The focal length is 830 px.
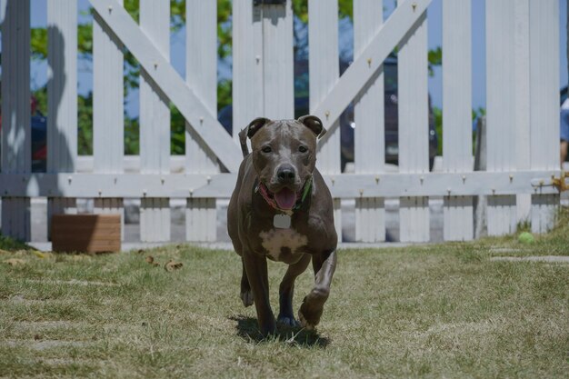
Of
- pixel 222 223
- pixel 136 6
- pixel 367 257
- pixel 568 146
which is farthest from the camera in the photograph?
pixel 136 6

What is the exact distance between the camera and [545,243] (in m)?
7.26

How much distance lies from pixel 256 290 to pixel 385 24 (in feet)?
14.4

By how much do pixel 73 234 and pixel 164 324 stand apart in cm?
334

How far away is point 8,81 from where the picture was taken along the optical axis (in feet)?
27.2

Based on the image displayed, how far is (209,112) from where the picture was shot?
8172 millimetres

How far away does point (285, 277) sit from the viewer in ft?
16.0

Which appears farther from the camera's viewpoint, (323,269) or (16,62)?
(16,62)

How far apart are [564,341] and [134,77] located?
45.9 ft

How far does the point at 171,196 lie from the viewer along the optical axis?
807 cm

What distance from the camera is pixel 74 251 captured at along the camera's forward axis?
7562 millimetres

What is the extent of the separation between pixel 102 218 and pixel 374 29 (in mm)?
3196

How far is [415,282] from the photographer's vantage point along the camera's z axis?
19.6ft

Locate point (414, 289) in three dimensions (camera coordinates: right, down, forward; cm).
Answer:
(90, 69, 575)

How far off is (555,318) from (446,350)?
2.88 feet

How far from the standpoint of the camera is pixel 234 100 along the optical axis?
820 cm

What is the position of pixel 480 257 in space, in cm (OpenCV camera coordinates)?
(156, 54, 659)

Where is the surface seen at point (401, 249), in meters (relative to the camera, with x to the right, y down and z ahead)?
(1.06, 0.54, 7.49)

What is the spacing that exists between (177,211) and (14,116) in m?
3.28

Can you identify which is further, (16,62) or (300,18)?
(300,18)

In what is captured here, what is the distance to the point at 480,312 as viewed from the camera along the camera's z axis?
491cm

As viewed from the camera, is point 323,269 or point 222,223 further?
point 222,223

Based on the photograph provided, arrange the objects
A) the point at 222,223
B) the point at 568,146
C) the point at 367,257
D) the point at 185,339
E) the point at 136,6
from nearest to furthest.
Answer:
the point at 185,339, the point at 367,257, the point at 568,146, the point at 222,223, the point at 136,6
